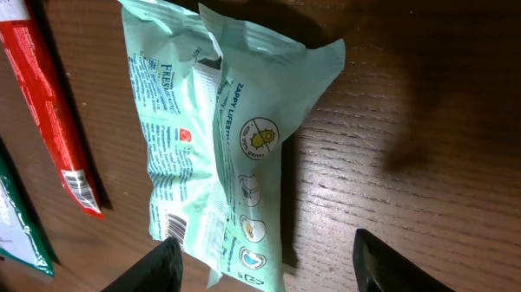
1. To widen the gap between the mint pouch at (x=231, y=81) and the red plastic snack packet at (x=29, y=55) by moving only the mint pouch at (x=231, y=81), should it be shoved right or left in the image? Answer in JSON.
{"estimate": "right"}
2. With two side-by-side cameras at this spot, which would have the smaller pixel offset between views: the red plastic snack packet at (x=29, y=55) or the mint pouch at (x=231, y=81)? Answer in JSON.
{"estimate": "the red plastic snack packet"}
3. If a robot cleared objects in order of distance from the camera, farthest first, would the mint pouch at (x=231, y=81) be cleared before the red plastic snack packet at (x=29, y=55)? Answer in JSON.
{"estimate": "no"}
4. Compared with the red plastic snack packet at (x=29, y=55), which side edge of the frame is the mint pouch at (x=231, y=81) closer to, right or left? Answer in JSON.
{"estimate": "right"}
